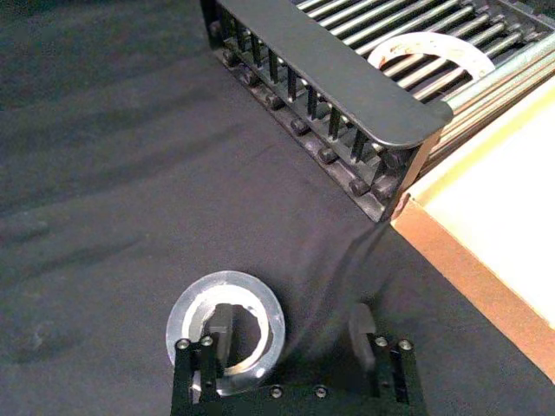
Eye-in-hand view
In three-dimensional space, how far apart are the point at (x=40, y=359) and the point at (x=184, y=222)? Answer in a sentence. That's roughly 10.9 cm.
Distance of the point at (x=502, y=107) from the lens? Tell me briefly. 20.2 cm, roughly.
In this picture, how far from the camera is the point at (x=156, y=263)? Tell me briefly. 21.1 cm.
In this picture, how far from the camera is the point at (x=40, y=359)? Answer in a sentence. It's 18.8 cm away.
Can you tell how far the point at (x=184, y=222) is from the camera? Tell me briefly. Estimated at 22.4 cm.
